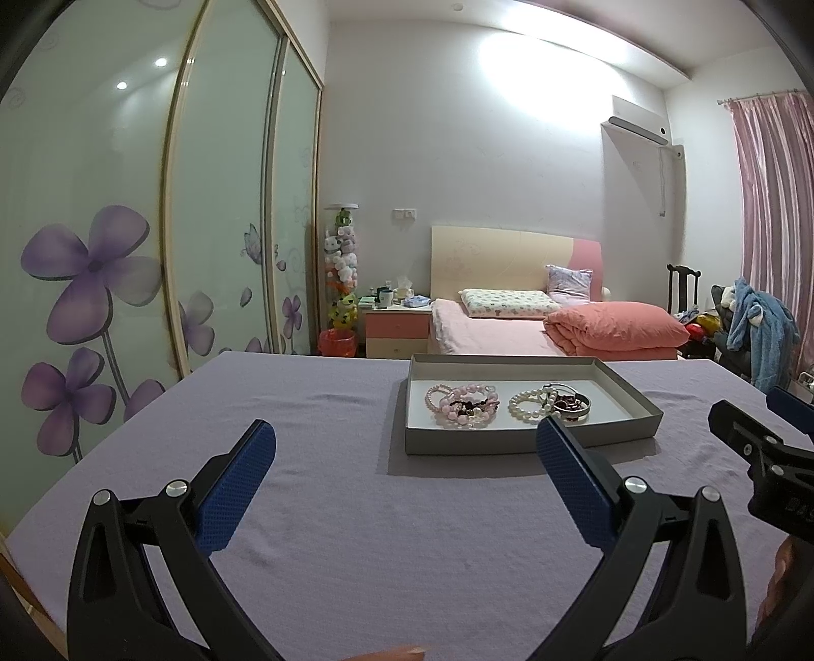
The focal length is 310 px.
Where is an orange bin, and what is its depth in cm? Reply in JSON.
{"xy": [340, 342], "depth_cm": 203.4}
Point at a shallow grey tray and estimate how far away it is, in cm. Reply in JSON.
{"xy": [609, 391], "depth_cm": 40.9}
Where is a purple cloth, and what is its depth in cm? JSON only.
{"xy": [360, 547], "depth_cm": 19.0}
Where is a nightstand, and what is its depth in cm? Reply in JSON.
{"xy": [397, 331], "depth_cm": 211.5}
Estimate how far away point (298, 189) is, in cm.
183.1
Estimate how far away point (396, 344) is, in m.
2.139
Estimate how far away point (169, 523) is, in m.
0.045
